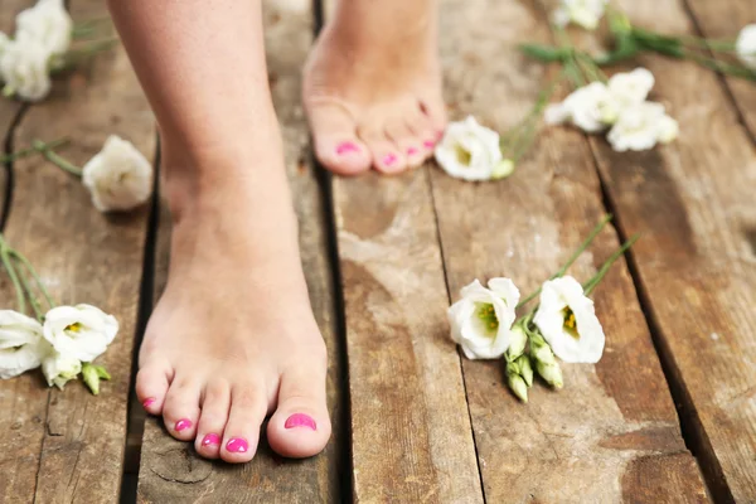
**Could you estimate how far the green stem at (572, 257) is from the camera?**
Roughly 66.7 centimeters.

**Looking at the green stem at (572, 257), how wide is it?**
0.4 centimeters or so.

**How far apart are the green stem at (572, 257) and the white flower at (570, 321) in real space, point to point?**
Looks like 7.4 centimeters.

